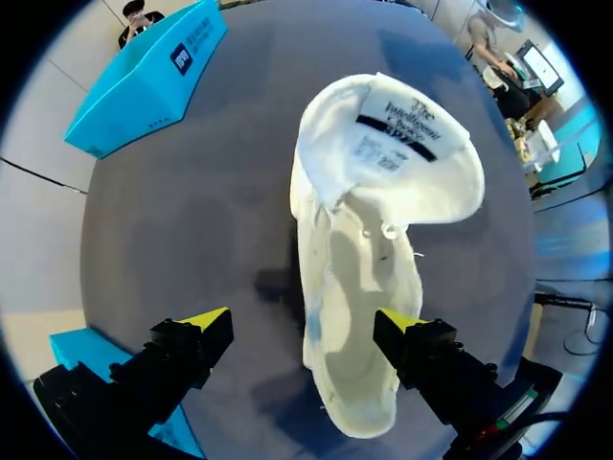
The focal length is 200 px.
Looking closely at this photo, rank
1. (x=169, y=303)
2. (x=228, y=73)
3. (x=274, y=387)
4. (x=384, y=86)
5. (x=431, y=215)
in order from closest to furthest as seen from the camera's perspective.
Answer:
1. (x=384, y=86)
2. (x=431, y=215)
3. (x=274, y=387)
4. (x=169, y=303)
5. (x=228, y=73)

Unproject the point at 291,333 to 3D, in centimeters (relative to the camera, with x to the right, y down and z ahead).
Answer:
(-1.4, 10.9, 20.4)

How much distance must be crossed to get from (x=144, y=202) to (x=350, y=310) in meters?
0.326

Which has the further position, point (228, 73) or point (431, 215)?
point (228, 73)

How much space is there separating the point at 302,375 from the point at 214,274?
0.158m

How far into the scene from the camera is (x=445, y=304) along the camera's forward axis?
194 millimetres

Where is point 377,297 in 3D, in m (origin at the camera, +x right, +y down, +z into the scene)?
(0.072, 0.062, 0.184)

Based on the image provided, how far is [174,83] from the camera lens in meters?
0.208

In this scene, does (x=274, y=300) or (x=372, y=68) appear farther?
(x=372, y=68)

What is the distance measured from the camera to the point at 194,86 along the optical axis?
26.2cm

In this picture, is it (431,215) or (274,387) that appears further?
(274,387)

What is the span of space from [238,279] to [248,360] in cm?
10.2

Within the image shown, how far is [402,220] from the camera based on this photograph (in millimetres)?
102

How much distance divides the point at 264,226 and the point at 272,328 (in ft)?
0.374

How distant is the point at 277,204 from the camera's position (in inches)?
8.81

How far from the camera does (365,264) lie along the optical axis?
7.46 inches

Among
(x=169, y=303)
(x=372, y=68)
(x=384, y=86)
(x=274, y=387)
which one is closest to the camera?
(x=384, y=86)

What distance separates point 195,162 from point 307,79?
21.0 centimetres

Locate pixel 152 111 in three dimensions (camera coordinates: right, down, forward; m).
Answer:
(-0.244, -0.199, 0.210)

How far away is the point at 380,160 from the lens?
93 millimetres

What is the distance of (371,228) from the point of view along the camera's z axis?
7.37 inches

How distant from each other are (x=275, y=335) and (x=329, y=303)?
0.075 meters

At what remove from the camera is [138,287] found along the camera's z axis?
0.224 meters
